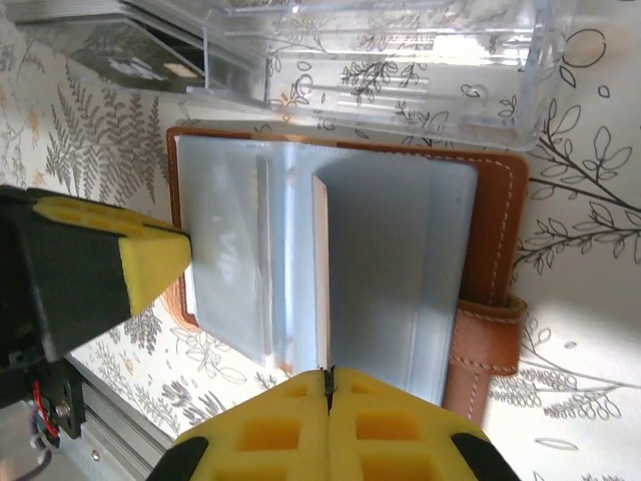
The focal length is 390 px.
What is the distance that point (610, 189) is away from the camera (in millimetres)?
98

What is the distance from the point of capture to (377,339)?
0.13 m

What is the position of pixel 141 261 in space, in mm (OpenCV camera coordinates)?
(-75, 9, 160)

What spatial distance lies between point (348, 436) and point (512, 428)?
0.295 feet

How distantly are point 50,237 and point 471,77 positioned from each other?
149 millimetres

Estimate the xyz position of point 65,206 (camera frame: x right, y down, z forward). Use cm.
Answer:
(-10.8, -1.4, 16.3)

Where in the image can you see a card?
[318, 271]

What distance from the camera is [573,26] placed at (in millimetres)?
95

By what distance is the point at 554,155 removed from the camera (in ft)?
0.34

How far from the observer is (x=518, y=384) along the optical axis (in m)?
0.12

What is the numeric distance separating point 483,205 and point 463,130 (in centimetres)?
2.3

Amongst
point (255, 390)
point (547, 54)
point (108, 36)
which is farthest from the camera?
point (255, 390)

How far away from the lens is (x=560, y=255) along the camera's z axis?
10.7 cm

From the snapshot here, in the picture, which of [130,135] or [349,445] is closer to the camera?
[349,445]

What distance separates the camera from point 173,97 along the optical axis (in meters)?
0.19

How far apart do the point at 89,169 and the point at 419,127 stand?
0.734ft

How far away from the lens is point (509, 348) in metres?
0.11

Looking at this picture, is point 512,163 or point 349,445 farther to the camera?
point 512,163
